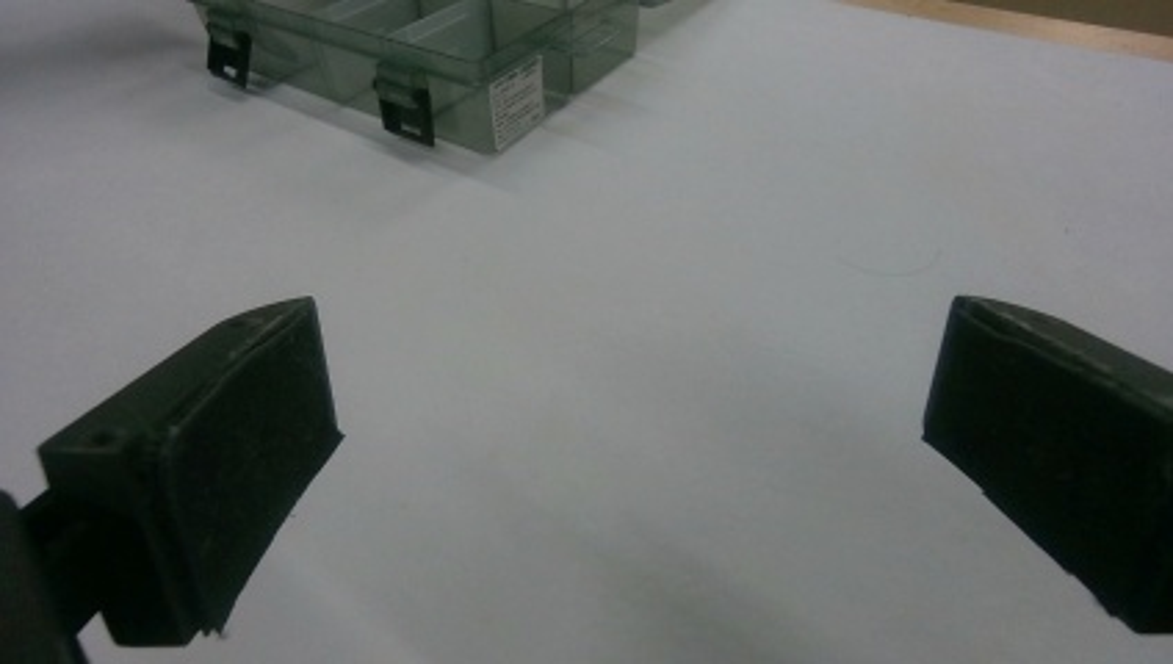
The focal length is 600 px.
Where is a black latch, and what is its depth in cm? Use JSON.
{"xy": [402, 89], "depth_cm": 24.1}
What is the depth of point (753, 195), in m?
0.238
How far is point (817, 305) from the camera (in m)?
0.196
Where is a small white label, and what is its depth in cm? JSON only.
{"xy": [518, 89], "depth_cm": 25.0}
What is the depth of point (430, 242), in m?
0.221
